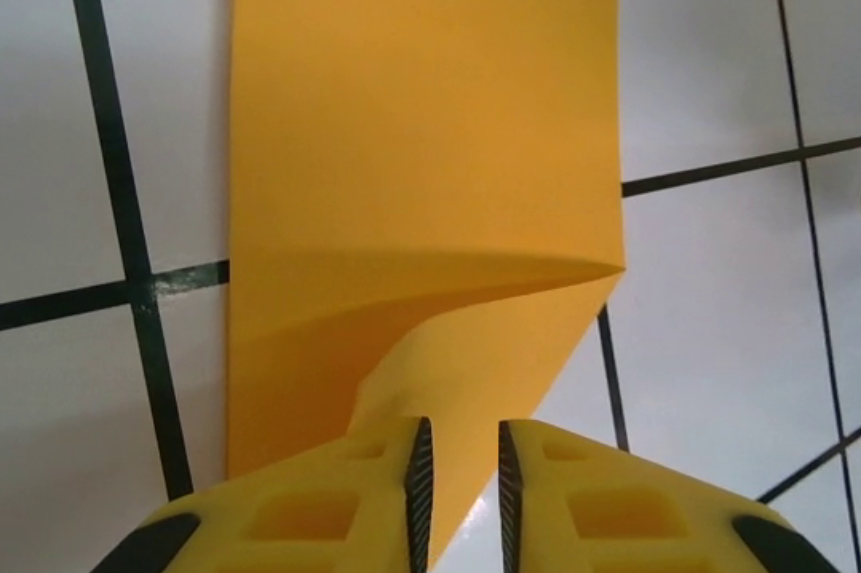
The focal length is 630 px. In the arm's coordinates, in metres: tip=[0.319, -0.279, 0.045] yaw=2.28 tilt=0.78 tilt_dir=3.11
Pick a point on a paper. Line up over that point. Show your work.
Paper: at (412, 86)
Going straight down, the gripper lands at: (370, 408)
Error right in the picture ≈ 0.008 m
Error up in the picture ≈ 0.065 m
Picture right, in the arm's axes = (cos(yaw), sin(yaw)) = (cos(2.28), sin(2.28)) = (-0.651, 0.759)
Picture up, in the arm's axes = (-sin(yaw), cos(yaw)) = (-0.759, -0.651)
Move = error right * picture right + error up * picture up = 0.008 * (-0.651, 0.759) + 0.065 * (-0.759, -0.651) = (-0.055, -0.036) m
Goal = tip + move = (0.319, -0.279) + (-0.055, -0.036) = (0.264, -0.315) m
Distance to move = sqrt((-0.055)^2 + (-0.036)^2) = 0.066 m
Already lined up (within 0.02 m)? 0.066 >= 0.02, so no
